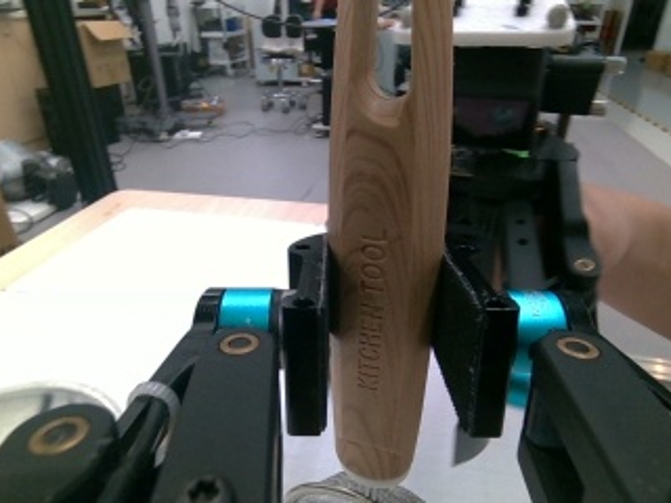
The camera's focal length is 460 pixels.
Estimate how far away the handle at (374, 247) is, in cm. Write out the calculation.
True span ≈ 2.2 cm
Edge pixels: (331, 246), (440, 251)
Apparent span = √((440 − 331)² + (251 − 246)²) = 109 px
Depth = focal length × true span ÷ apparent span = 460 × 2.2 ÷ 109 = 9.3 cm
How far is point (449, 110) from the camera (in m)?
0.08
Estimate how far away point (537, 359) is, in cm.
7.1
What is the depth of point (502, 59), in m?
0.14
